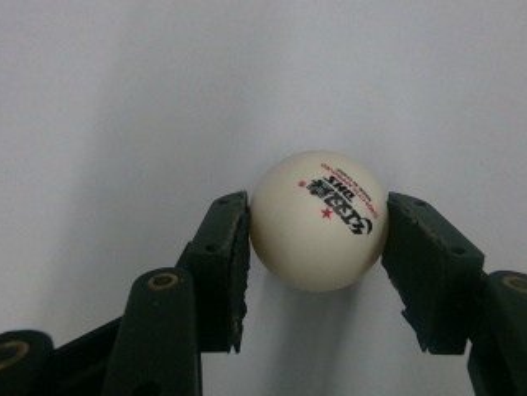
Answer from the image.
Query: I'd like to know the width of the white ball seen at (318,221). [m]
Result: 0.034 m
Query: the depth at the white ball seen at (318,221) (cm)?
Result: 7.9 cm
